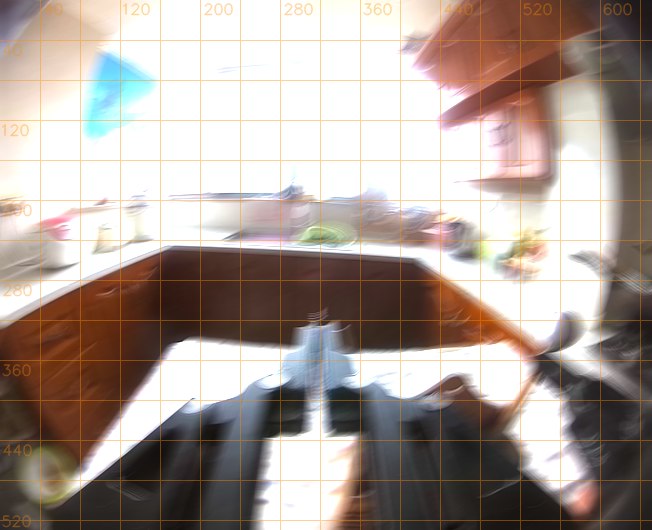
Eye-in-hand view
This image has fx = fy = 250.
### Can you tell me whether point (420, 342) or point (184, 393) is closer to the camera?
point (184, 393)

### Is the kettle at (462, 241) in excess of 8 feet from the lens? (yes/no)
no

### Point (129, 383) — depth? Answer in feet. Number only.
2.9

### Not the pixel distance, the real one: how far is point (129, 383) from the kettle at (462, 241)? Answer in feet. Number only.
6.4

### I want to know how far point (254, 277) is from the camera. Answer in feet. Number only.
4.3

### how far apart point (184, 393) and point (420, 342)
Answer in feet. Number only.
3.8

